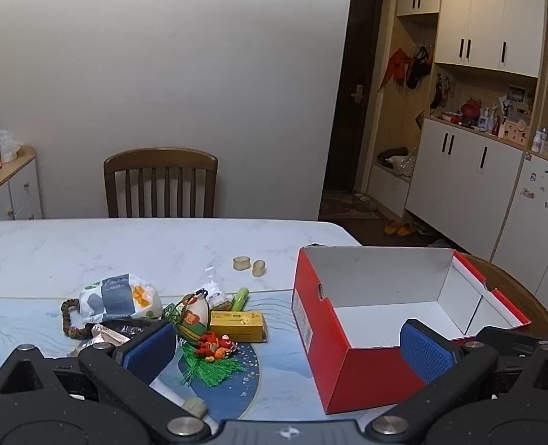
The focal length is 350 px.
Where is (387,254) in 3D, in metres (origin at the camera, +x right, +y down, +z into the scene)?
(0.173, 0.048, 0.516)

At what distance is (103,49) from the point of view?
109.7 centimetres

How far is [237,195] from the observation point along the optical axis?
1515mm

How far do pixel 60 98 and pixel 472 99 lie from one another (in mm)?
2726

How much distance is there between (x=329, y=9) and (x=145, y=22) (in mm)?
755

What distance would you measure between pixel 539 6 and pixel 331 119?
1.58 meters

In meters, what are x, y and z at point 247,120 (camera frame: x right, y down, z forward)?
(-0.111, -0.417, 1.392)

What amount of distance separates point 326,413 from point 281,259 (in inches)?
13.94

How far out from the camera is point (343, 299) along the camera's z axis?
0.53 metres

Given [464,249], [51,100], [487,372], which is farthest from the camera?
[464,249]

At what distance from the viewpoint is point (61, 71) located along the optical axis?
1072mm

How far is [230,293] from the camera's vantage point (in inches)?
20.81

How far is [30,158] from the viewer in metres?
1.10

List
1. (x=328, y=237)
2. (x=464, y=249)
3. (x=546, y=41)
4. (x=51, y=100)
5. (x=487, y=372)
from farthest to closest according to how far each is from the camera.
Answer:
1. (x=464, y=249)
2. (x=546, y=41)
3. (x=51, y=100)
4. (x=328, y=237)
5. (x=487, y=372)

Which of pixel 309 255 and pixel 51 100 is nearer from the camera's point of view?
pixel 309 255

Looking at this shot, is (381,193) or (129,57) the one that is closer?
(129,57)

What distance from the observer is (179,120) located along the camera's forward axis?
1.31 meters

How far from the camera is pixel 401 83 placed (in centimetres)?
293.0

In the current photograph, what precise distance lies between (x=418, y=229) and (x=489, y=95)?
1.26 metres

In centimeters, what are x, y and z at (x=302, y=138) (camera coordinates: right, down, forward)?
(12.3, -36.9, 149.5)

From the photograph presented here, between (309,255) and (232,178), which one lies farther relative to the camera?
(232,178)

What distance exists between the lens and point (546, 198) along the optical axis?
1.50 meters

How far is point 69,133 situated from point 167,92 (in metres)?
0.43
